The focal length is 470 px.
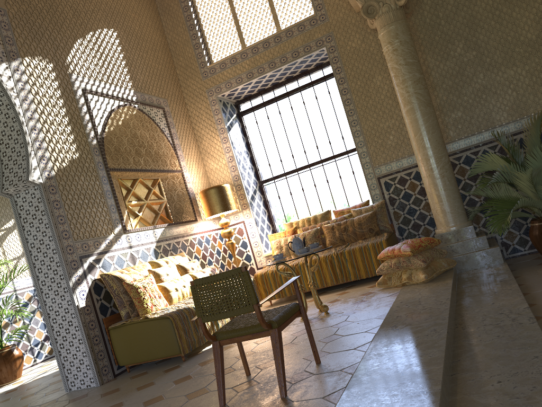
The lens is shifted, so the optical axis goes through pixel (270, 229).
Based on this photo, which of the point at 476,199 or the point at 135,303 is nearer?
the point at 135,303

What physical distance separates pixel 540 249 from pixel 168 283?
6.17 m

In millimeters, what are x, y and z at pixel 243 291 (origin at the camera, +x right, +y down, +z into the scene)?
(-249, 556, 4206)

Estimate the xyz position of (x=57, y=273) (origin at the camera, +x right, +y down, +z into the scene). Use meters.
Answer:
(-3.16, 0.65, 6.96)

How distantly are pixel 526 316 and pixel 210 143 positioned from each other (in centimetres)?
825

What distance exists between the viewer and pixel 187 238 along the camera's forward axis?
32.8 ft

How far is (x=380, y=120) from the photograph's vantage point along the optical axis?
983cm

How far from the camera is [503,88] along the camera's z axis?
351 inches

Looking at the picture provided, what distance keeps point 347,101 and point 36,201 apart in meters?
6.42

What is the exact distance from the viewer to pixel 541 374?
3517 mm

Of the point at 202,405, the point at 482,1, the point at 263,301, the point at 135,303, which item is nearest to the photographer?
the point at 263,301

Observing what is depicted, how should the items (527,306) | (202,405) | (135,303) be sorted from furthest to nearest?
(135,303) → (527,306) → (202,405)

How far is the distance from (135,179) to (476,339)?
7.04 metres

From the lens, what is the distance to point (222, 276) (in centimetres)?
427

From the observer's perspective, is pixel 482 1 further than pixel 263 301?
Yes

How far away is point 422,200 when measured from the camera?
9.68m

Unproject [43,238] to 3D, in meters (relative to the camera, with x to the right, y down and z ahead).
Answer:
(-3.41, 0.13, 7.00)

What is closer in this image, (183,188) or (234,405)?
(234,405)

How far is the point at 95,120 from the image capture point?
8.39 meters

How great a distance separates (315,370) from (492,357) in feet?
5.25

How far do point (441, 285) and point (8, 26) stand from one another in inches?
300

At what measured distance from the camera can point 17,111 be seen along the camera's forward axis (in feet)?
22.5

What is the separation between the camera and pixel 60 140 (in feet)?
24.6
